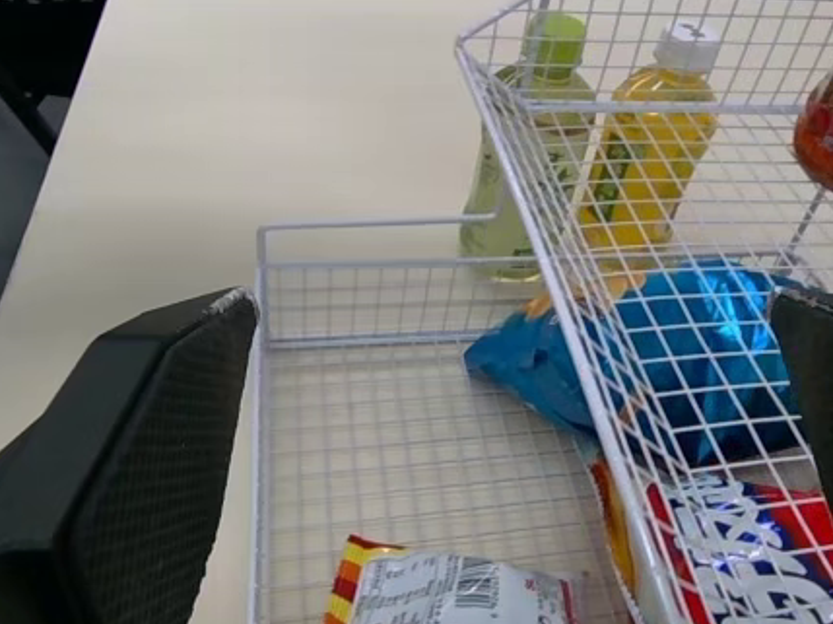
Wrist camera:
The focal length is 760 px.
Please provide the camera-relative position of the yellow bottle as an (x, y, z) triple in millimetres, using the convention x right, y down, z forward.
[96, -45, 389]

